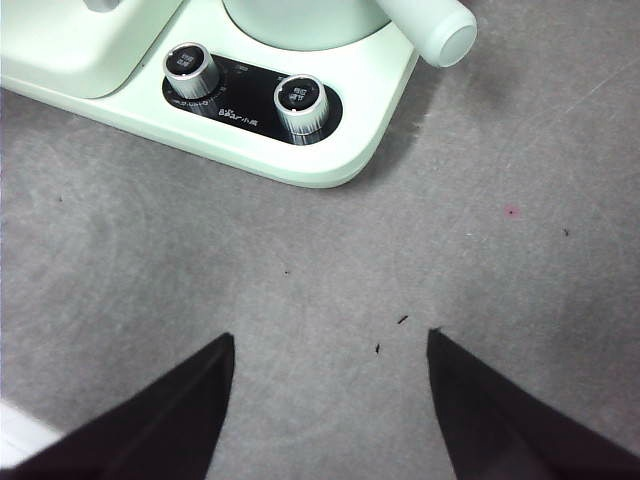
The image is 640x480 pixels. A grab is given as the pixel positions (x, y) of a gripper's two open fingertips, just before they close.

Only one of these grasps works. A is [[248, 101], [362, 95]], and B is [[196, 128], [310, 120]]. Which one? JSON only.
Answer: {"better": "A", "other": "finger_hits_object"}

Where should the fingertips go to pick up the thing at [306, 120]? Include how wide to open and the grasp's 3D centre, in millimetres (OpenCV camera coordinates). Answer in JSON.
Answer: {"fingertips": [[264, 121], [343, 100]], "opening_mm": 54, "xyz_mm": [-16, -84, 297]}

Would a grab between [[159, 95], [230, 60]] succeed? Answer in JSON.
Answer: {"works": true}

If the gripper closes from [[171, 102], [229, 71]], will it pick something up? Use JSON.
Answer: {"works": true}

